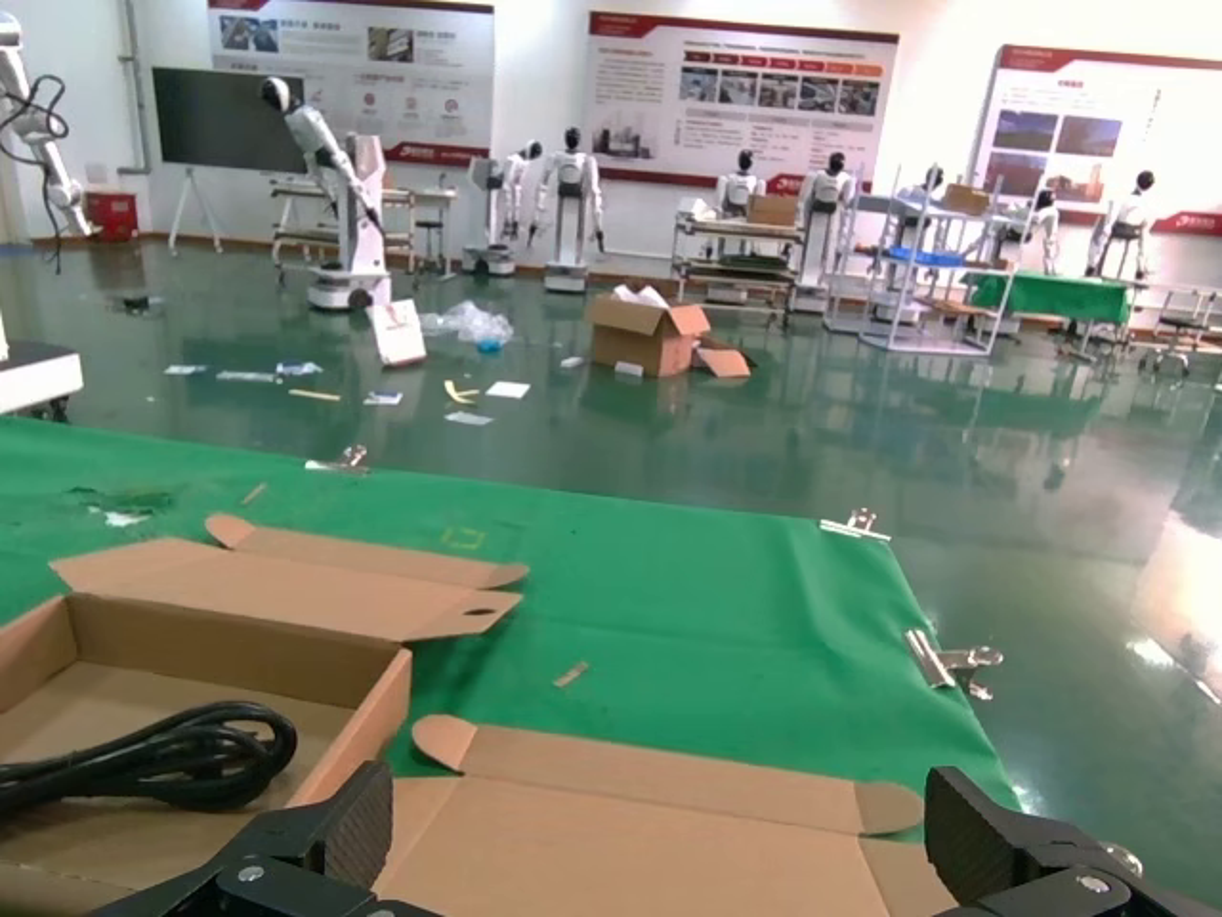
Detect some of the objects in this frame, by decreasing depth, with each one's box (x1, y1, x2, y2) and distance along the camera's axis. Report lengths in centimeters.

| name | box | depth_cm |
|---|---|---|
| white humanoid robot | [462, 141, 542, 277] | 706.0 |
| red box | [84, 191, 137, 243] | 698.7 |
| white humanoid robot | [527, 128, 605, 292] | 694.7 |
| red and white poster | [208, 0, 495, 166] | 685.6 |
| brown cardboard box | [747, 195, 798, 229] | 682.2 |
| black display screen | [153, 67, 306, 174] | 677.3 |
| red and white poster | [586, 11, 899, 193] | 670.2 |
| metal frame cart | [672, 208, 806, 329] | 666.3 |
| white humanoid robot | [796, 153, 855, 300] | 662.2 |
| red and white poster | [974, 46, 1222, 235] | 606.2 |
| brown cardboard box | [941, 183, 991, 216] | 574.6 |
| white humanoid robot | [262, 78, 391, 309] | 525.7 |
| clear plastic bag | [420, 300, 514, 346] | 515.7 |
| brown cardboard box | [586, 294, 710, 376] | 441.1 |
| silver binder clip | [905, 629, 1004, 701] | 59.2 |
| brown cardboard box | [0, 516, 525, 915] | 48.9 |
| brown cardboard box | [374, 716, 955, 917] | 41.2 |
| black coiled cable | [0, 701, 298, 821] | 40.6 |

